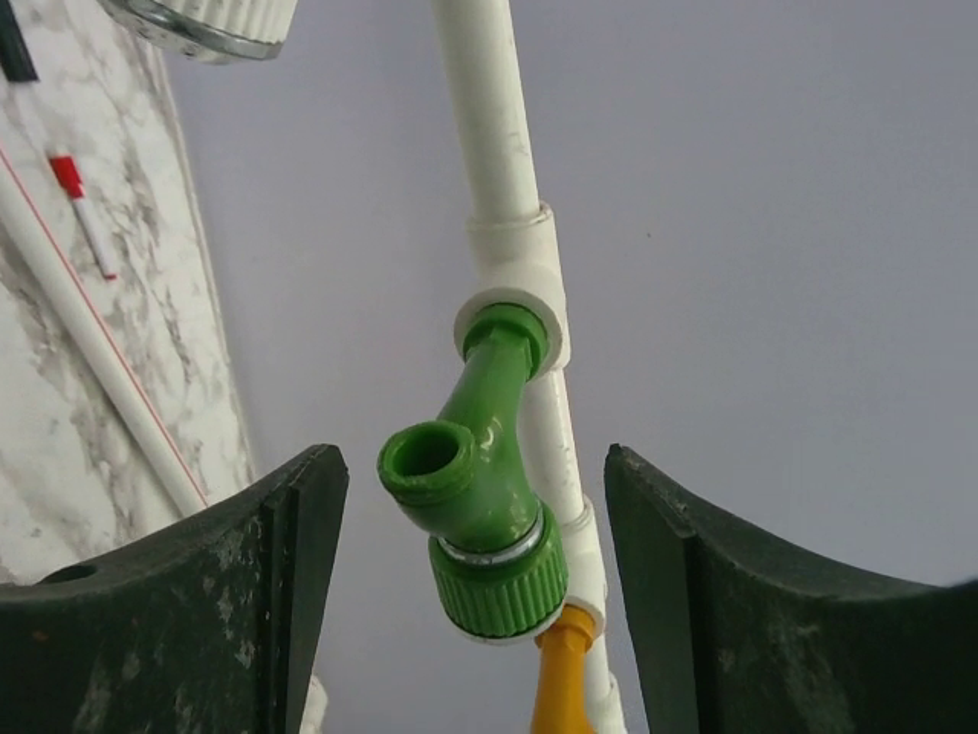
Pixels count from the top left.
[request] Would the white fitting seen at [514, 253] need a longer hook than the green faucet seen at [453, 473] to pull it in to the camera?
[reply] yes
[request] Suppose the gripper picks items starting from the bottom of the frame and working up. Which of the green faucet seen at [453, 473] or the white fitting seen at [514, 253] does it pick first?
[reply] the green faucet
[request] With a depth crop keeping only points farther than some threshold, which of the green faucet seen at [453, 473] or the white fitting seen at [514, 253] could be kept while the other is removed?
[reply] the white fitting
